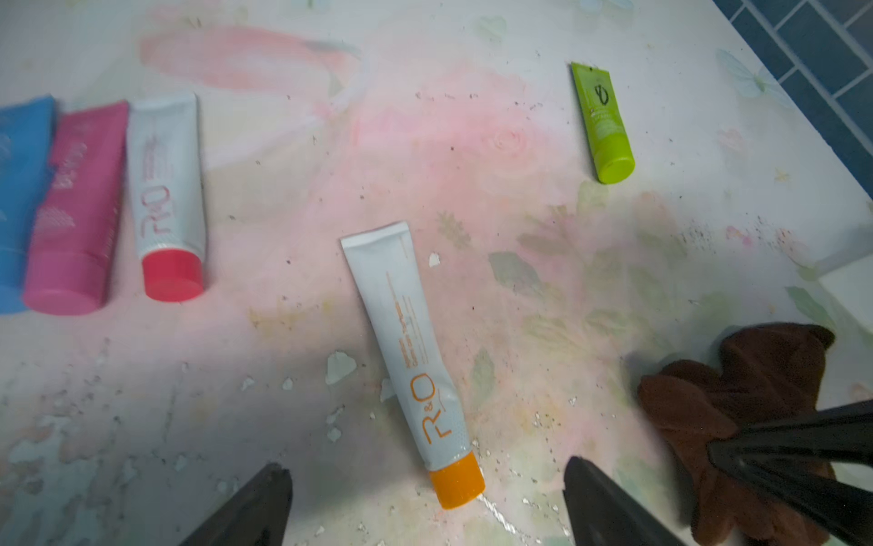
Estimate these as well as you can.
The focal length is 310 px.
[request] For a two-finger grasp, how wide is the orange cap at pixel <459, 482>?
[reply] 0.027m
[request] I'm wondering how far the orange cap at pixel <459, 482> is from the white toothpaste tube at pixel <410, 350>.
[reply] 0.077m
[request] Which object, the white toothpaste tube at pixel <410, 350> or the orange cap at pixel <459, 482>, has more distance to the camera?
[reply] The white toothpaste tube
